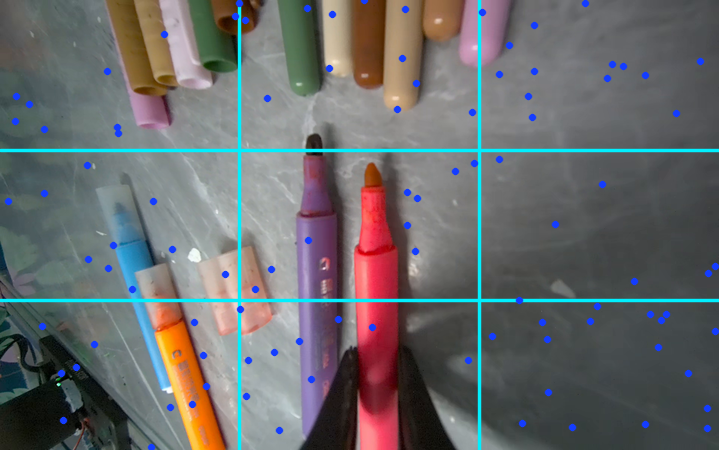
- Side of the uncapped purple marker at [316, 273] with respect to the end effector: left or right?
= left
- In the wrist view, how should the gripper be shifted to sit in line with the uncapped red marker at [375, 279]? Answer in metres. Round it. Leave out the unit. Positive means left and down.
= (0.00, -0.03)
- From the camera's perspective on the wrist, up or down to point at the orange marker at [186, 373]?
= down
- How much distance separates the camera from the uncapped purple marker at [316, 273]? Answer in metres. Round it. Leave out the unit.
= 0.09
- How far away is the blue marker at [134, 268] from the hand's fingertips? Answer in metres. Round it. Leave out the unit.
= 0.17
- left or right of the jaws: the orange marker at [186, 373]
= left
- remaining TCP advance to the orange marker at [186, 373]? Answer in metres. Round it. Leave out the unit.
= 0.04
